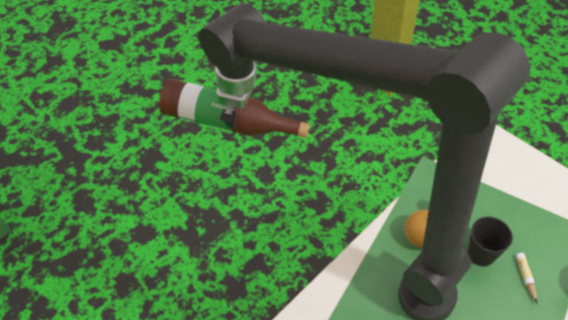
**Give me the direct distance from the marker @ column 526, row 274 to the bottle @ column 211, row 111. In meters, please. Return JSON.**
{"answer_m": 0.71}

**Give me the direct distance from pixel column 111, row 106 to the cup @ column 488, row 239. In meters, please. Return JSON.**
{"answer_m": 2.07}

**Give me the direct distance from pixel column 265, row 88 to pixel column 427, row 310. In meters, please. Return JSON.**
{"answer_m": 1.89}

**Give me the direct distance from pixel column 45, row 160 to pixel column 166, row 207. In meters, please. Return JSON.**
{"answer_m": 0.62}

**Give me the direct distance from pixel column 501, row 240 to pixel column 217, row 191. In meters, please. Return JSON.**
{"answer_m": 1.49}

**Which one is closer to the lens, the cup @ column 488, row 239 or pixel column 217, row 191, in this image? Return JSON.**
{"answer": "cup @ column 488, row 239"}

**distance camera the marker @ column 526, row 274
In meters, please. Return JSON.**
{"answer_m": 1.07}

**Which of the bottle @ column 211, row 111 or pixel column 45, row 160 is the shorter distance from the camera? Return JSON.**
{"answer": "bottle @ column 211, row 111"}

